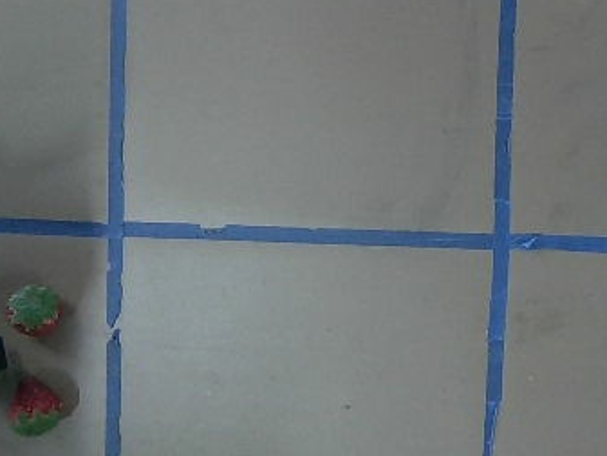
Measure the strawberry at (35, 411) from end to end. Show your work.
True size ≈ 3.1 cm
Edges: (16, 392), (52, 428)
Size in the image = √((52 − 16)² + (428 − 392)²) = 51 px
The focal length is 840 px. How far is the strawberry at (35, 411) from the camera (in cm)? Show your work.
Depth = focal length × true size / size in the image = 840 × 3.1 / 51 = 51.1 cm
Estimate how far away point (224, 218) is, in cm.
53.1
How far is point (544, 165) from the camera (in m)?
0.520
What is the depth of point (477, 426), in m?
0.533
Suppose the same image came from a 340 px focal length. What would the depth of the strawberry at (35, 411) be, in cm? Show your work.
Depth = focal length × true size / size in the image = 340 × 3.1 / 51 = 20.7 cm
